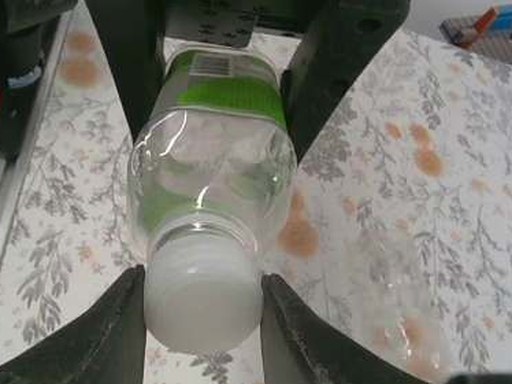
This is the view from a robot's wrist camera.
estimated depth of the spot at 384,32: 17.5 centimeters
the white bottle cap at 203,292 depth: 13.7 centimeters
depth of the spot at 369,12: 16.7 centimeters
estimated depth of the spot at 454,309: 55.2 centimeters
